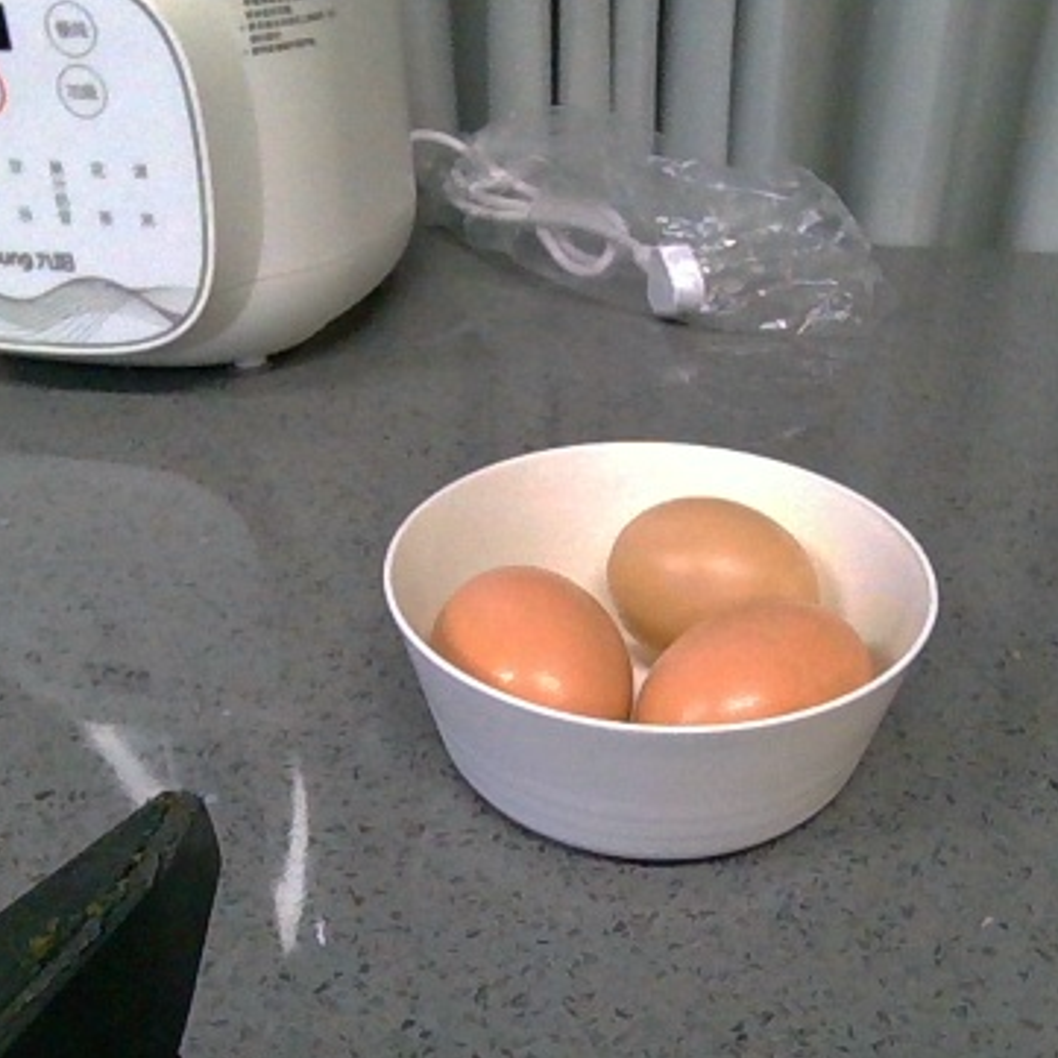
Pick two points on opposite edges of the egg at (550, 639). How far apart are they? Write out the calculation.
Physical size ≈ 4.3 cm
Edge pixels: (444, 604), (630, 666)
Size in the image = √((630 − 444)² + (666 − 604)²) = 196 px
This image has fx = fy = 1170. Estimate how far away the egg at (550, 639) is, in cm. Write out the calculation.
Depth = focal length × physical size ÷ size in the image = 1170 × 4.3 ÷ 196 = 25.7 cm
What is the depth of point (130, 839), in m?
0.090
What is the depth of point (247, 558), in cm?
34.2
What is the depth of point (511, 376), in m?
0.470
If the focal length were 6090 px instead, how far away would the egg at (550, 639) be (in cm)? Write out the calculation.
Depth = focal length × physical size ÷ size in the image = 6090 × 4.3 ÷ 196 = 133.6 cm
